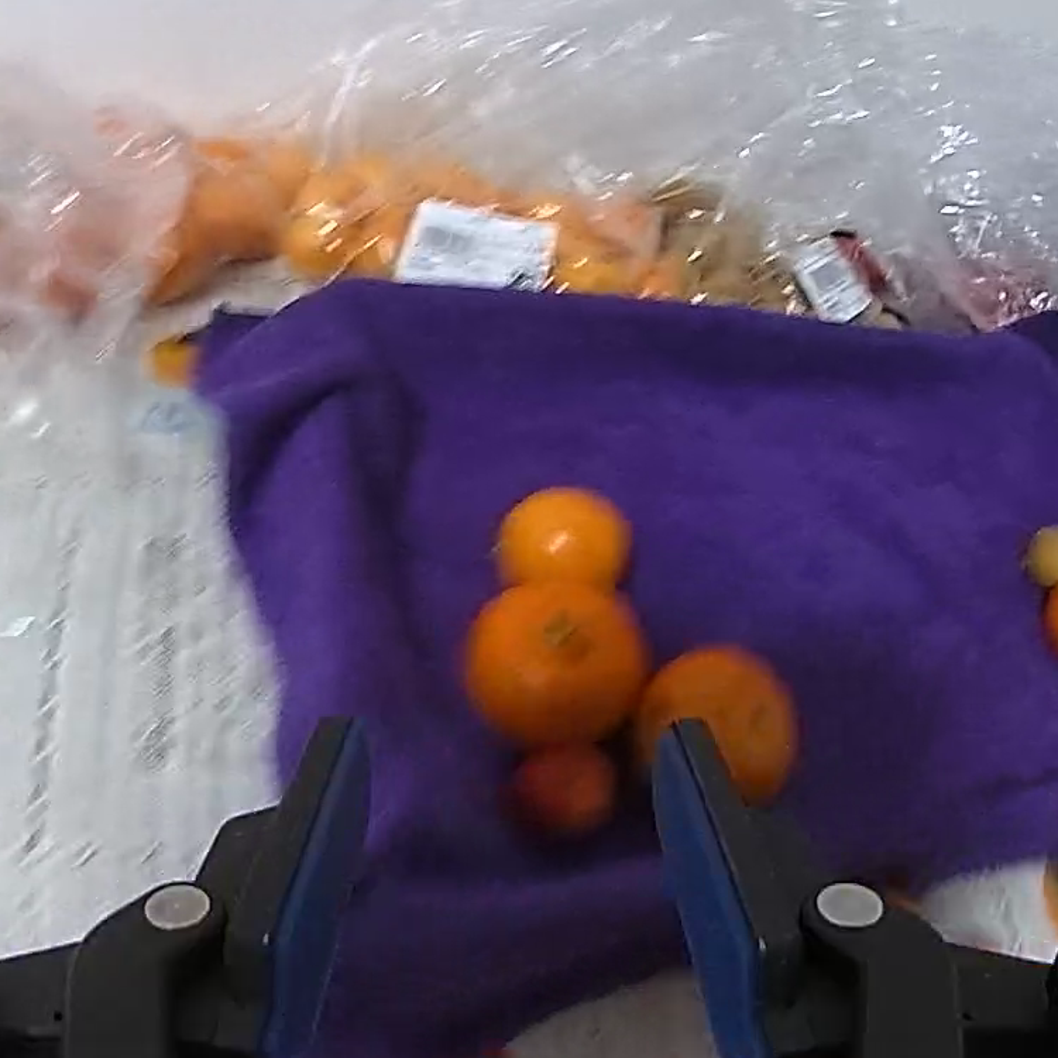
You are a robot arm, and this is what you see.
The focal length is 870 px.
### Splitting the image down the middle and listing items per half, on which half's list, right or left, does the purple towel located at (834,501) appear?
right

### If the centre marker had to be moved to sit on the purple towel located at (834,501), should the marker go right or left?
right

